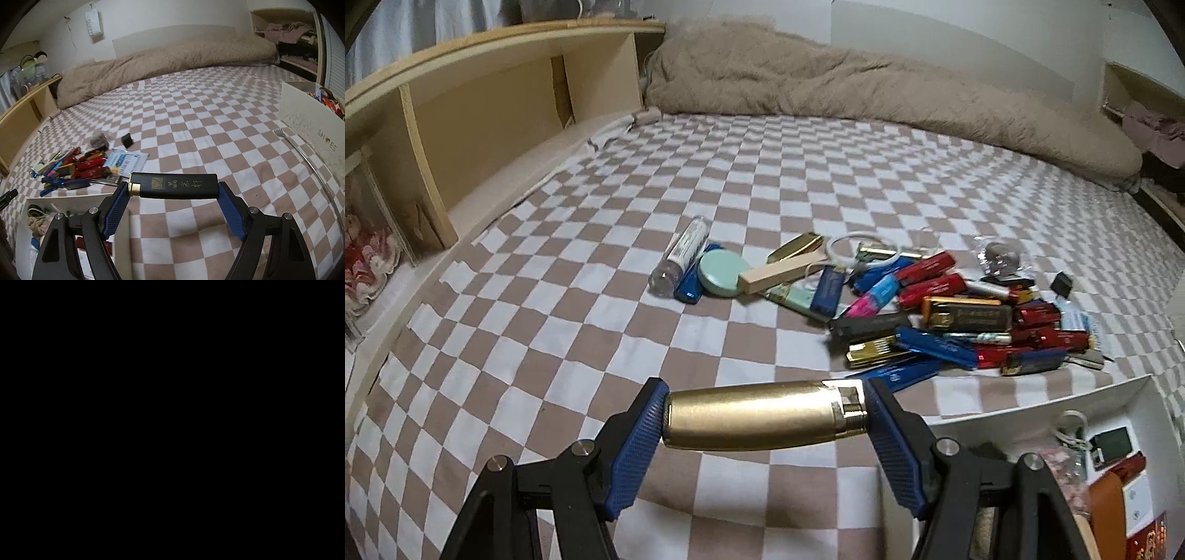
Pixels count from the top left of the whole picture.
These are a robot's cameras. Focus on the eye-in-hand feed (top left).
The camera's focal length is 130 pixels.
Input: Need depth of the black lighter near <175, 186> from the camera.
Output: Approx. 10.7 cm
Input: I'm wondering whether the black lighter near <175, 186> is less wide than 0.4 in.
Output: Nope
